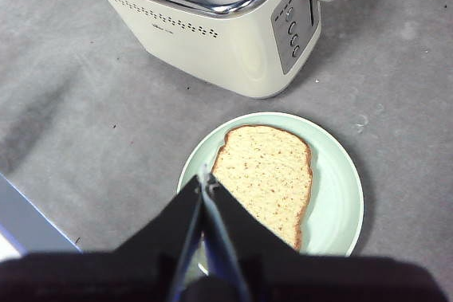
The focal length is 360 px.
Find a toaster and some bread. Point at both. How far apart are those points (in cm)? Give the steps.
Toaster: pixel (225, 8), depth ~ 32.0 cm
Bread: pixel (262, 165), depth ~ 40.6 cm
Gap across the image ~ 15.9 cm
Depth gap = 40.6 - 32.0 = 8.6 cm
Straight-line distance = sqrt(gap across the image**2 + depth gap**2) = sqrt(15.9**2 + 8.6**2) = 18.1 cm
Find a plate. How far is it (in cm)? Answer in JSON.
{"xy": [333, 217], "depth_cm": 37.7}
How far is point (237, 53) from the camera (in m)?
0.373
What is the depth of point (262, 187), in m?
0.395
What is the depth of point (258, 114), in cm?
43.4
